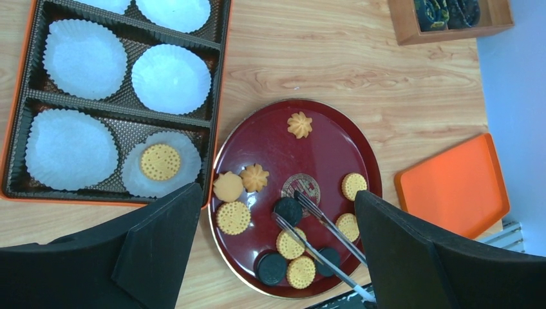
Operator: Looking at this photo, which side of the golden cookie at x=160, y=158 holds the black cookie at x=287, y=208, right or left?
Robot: right
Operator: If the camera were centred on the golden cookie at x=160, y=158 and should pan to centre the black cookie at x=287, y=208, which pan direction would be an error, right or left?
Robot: left
